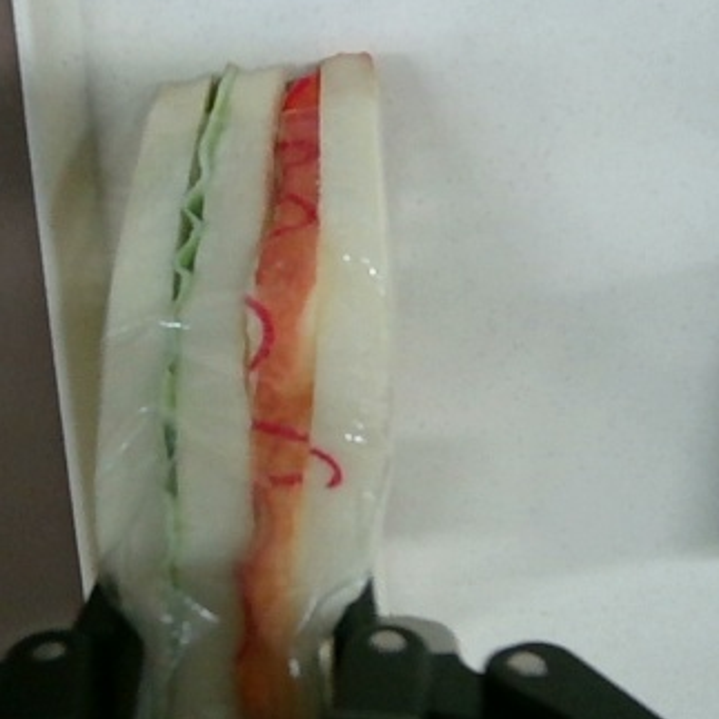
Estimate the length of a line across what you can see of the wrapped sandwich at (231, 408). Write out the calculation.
Actual span: about 4.4 cm
Edges: (100, 405), (387, 413)
Span in pixels = sqrt((387 - 100)^2 + (413 - 405)^2) = 287 px
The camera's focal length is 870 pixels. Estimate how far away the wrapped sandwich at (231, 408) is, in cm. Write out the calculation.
Distance from the camera = focal length * actual span / span in pixels = 870 * 4.4 / 287 = 13.3 cm
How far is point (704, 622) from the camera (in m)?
0.230
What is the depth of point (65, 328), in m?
0.197
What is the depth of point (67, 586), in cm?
22.4
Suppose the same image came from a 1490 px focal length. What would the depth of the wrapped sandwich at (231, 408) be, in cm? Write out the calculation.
Distance from the camera = focal length * actual span / span in pixels = 1490 * 4.4 / 287 = 22.8 cm
